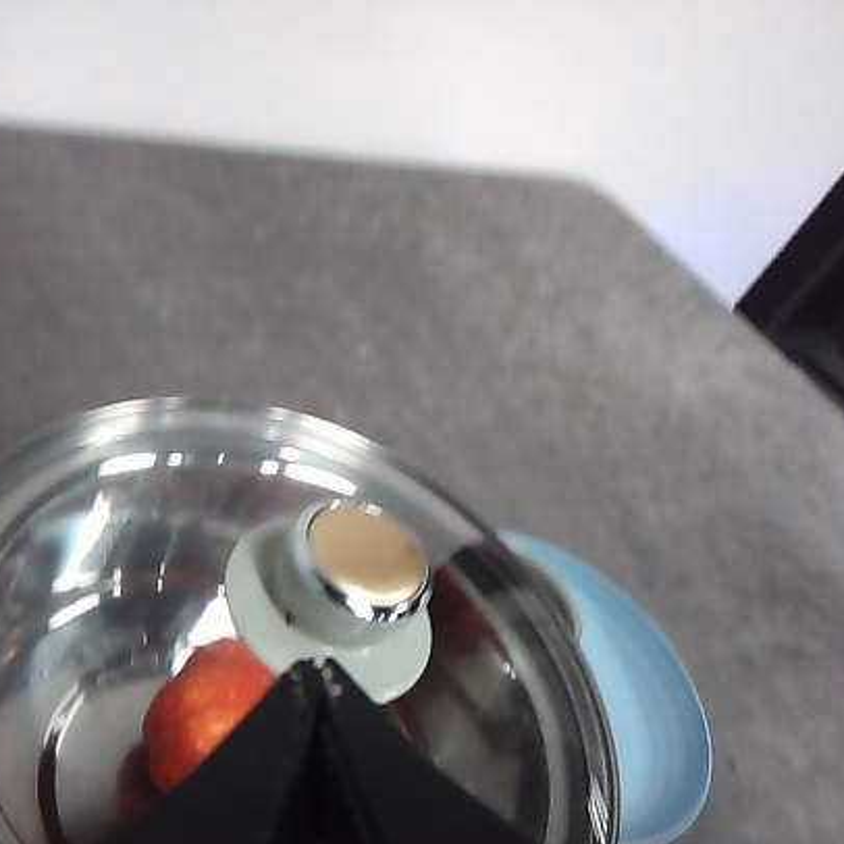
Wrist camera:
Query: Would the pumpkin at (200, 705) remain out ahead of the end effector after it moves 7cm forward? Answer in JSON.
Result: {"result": true}
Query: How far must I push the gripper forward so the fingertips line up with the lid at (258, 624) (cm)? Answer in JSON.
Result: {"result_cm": 12.8}
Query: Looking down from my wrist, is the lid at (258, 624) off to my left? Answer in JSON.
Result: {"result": true}
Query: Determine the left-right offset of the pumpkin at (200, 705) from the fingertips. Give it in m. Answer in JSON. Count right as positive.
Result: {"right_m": -0.041}
